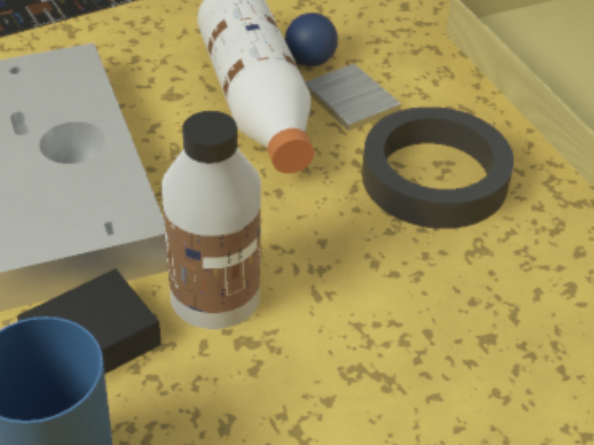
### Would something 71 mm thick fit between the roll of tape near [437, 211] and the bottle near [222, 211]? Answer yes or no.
yes

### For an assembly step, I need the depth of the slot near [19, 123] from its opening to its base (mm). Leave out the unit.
10

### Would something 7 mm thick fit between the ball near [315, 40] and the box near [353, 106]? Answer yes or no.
yes

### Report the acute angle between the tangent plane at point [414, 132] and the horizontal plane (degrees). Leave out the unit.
90

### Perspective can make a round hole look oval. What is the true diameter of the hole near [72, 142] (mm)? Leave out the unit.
45

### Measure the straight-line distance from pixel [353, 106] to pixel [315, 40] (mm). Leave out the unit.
63

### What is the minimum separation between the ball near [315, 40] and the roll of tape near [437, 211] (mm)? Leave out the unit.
91

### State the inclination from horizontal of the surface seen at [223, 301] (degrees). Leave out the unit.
90

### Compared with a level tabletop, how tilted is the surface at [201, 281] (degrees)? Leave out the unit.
90

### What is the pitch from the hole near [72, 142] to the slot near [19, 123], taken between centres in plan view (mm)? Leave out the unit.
44

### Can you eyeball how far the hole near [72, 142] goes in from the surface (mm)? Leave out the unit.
31

